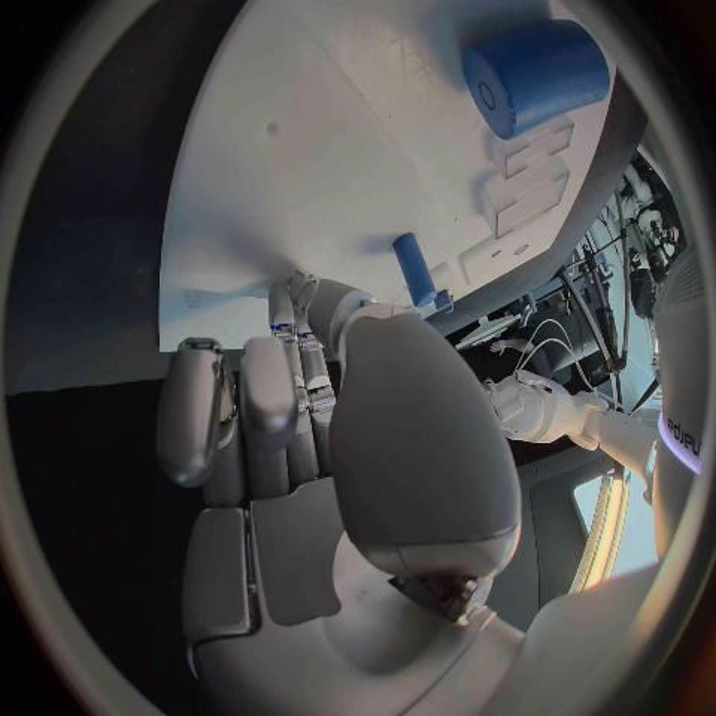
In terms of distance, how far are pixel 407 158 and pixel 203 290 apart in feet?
0.466

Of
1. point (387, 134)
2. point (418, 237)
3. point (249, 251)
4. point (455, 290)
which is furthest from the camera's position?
point (455, 290)

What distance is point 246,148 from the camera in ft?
0.184

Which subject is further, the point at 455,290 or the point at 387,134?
the point at 455,290

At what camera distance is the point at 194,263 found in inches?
3.57

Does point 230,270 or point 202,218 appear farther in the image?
point 230,270

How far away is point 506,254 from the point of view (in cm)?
19.1

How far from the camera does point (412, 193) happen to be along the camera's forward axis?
0.337 ft

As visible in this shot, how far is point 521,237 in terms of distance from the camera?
6.38 inches

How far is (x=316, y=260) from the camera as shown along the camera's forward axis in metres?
0.134

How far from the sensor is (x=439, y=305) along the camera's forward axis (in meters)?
0.245

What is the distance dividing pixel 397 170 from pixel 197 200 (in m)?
0.099

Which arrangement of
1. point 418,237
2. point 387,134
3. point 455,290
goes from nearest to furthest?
point 387,134 → point 418,237 → point 455,290

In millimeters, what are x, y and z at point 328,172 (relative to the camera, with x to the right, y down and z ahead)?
(-11, -70, 79)

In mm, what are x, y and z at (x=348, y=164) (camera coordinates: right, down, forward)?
(-2, -73, 79)

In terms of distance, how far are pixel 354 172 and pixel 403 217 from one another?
50mm

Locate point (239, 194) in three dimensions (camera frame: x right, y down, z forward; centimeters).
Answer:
(-5.2, -6.0, 7.2)

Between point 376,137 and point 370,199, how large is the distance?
3.2cm

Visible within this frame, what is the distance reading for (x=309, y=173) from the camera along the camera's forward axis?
0.077 meters

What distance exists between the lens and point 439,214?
124 mm

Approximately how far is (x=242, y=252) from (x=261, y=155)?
0.052 m
